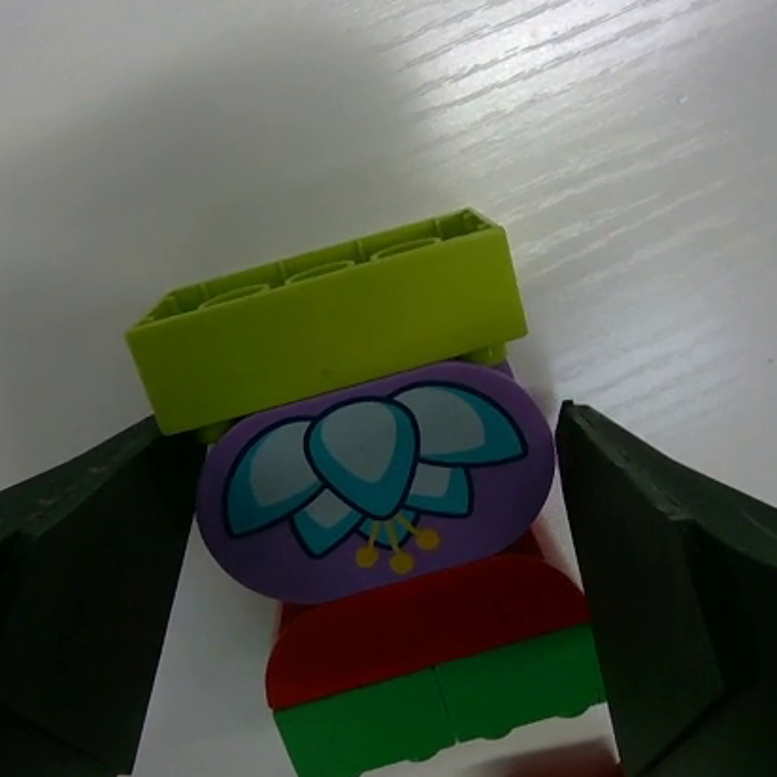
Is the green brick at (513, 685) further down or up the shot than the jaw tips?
Down
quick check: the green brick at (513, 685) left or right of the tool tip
Right
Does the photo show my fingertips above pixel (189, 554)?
Yes
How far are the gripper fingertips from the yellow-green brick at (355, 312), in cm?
3.9 centimeters
